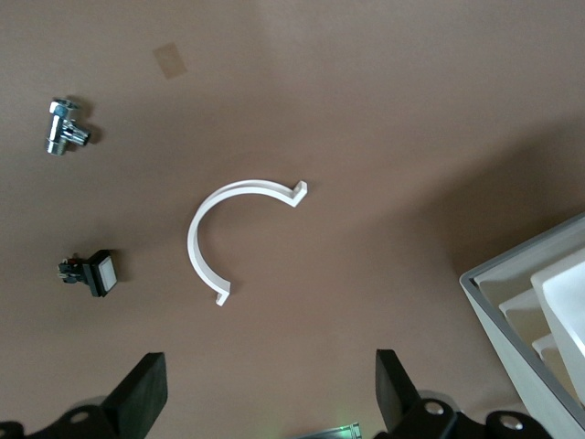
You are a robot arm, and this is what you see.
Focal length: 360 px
Checking: how far is the spot at <256, 142> from my camera right now? Measure in cm. Answer in a sentence. Answer: From the viewpoint of this photo, the spot at <256, 142> is 39.9 centimetres away.
How far back is the spot at <349, 179> relative to the spot at <103, 39>, as seen by the camera? Measure in cm. Answer in a sentence. Answer: Along the depth axis, the spot at <349, 179> lies beyond the spot at <103, 39> by 8.7 centimetres.
I'd like the distance from the camera to the spot at <90, 179>. Measure in cm. Tell me briefly. Answer: The depth at the spot at <90, 179> is 40.1 centimetres.
Quick one: depth of the spot at <240, 146>? Measure in cm. Answer in a sentence. Answer: The spot at <240, 146> lies at roughly 39.9 centimetres from the camera.
The spot at <256, 142> to the spot at <90, 179>, how far? Measure in cm. Answer in a sentence. Answer: The distance separating the spot at <256, 142> and the spot at <90, 179> is roughly 19.5 centimetres.
Let me know the depth of the spot at <355, 176>. Measure in cm. Answer in a sentence. Answer: The photo places the spot at <355, 176> at a depth of 42.7 centimetres.
